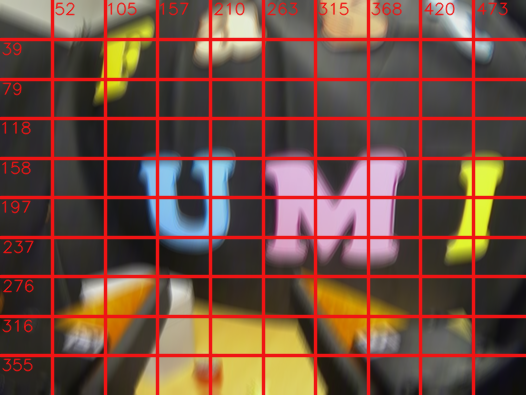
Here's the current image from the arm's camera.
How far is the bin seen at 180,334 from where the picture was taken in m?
0.501
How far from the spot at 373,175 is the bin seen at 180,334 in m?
0.643
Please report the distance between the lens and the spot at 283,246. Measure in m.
0.731
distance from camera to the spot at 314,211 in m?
0.675
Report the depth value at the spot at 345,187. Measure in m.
0.636
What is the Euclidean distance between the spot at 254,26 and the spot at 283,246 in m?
0.792
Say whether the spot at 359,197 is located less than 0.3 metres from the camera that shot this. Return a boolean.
false
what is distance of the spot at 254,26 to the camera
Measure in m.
0.647
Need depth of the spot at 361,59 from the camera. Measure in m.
0.576
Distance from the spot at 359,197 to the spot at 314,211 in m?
0.128
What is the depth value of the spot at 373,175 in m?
0.609
